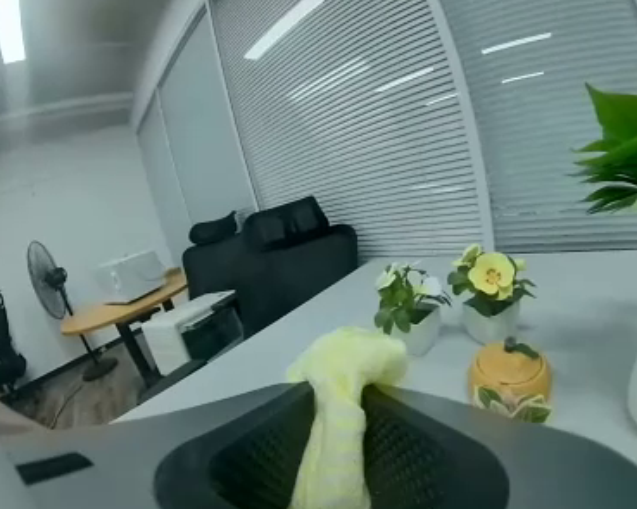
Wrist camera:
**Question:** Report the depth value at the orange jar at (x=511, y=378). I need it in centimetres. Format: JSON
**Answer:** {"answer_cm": 21.7}

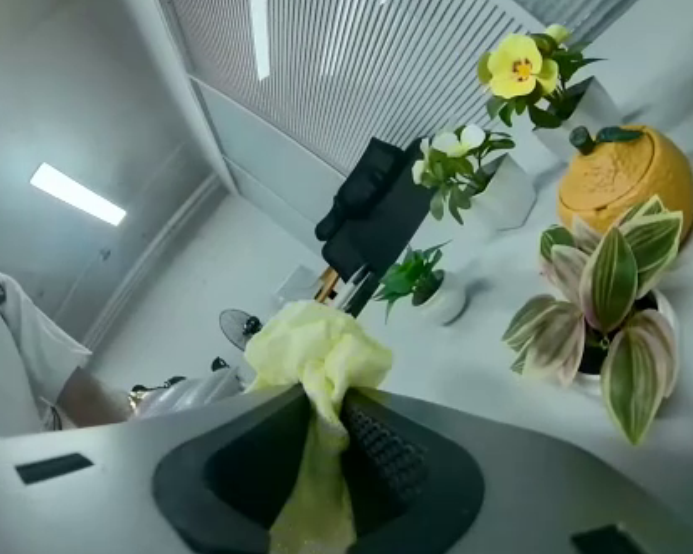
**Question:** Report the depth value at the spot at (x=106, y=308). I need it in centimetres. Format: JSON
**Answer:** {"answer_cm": 272.4}

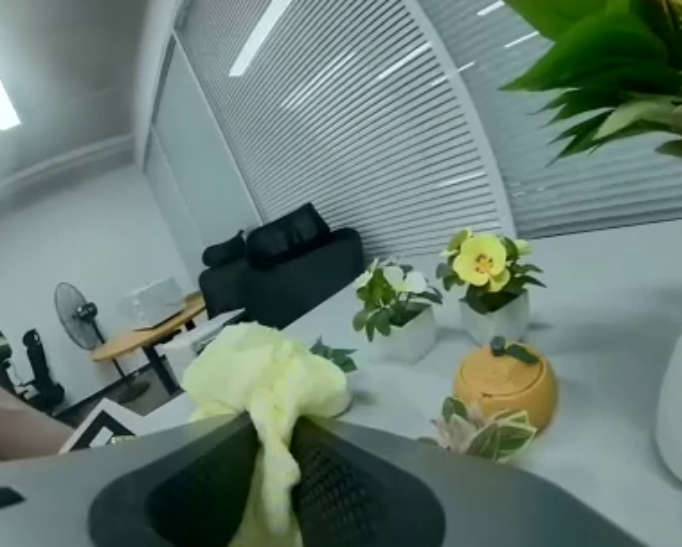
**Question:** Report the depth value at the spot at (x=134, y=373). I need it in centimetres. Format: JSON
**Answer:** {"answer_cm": 251.3}

